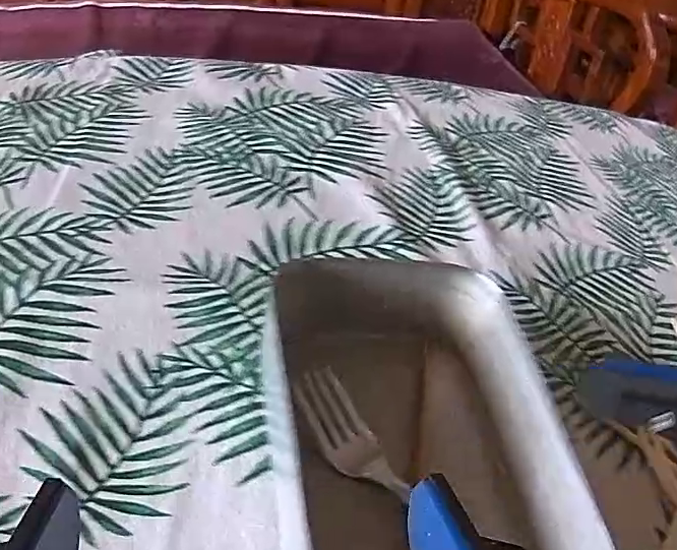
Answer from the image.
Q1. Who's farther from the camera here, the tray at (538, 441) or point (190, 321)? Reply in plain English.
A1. Point (190, 321) sits farther back.

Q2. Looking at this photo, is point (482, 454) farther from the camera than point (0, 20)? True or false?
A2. false

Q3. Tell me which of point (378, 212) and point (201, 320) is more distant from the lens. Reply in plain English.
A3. Point (378, 212) is farther.

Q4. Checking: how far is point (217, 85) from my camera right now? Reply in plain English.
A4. Roughly 559 mm.

